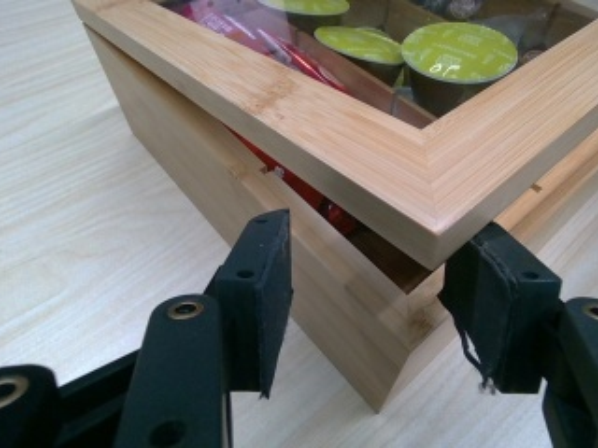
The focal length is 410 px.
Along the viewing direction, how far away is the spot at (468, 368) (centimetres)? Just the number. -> 17.4
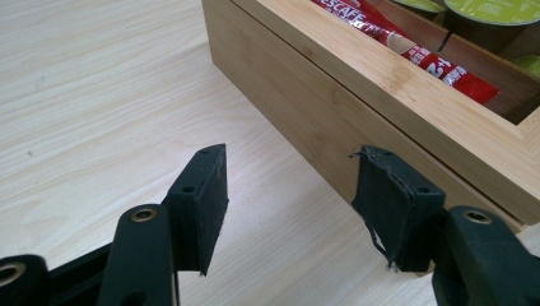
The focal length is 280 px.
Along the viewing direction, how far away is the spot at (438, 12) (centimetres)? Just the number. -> 17.0
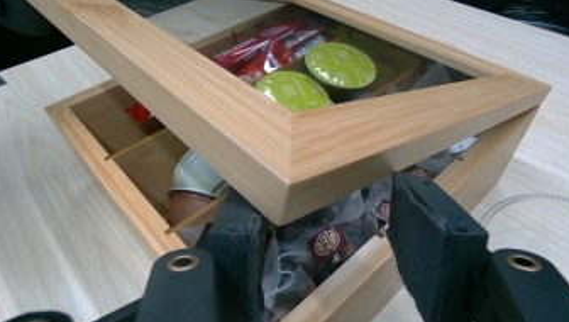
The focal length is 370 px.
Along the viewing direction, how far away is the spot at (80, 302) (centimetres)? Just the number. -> 22.9
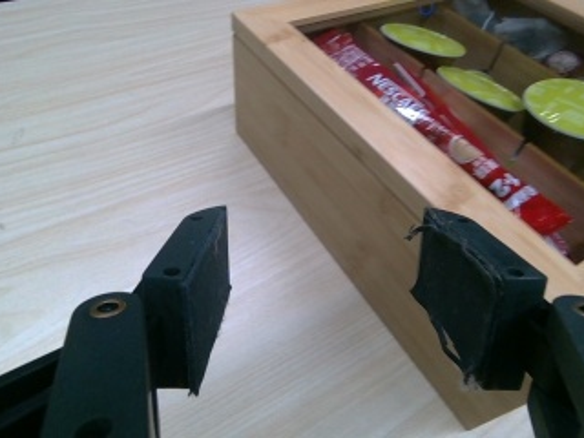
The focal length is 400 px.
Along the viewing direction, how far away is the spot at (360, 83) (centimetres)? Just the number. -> 20.2
